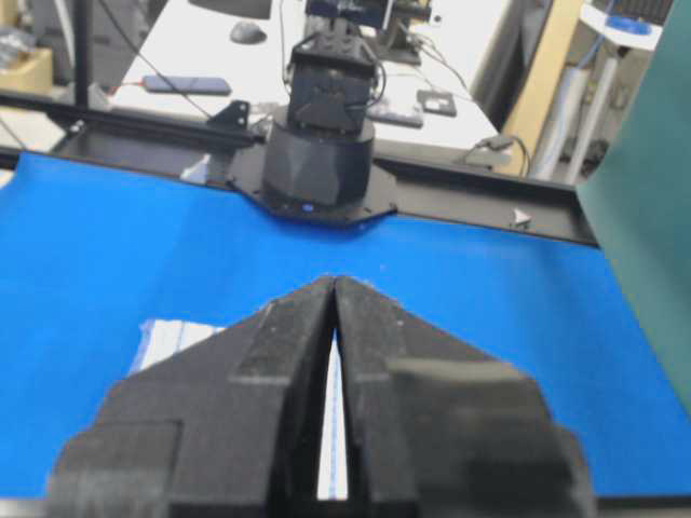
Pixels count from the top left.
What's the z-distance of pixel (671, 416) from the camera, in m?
0.578 m.
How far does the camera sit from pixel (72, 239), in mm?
678 mm.
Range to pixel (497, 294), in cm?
70.4 cm.
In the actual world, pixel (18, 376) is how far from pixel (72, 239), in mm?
199 mm.
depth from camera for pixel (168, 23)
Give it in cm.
147.2 cm.
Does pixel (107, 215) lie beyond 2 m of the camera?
No.
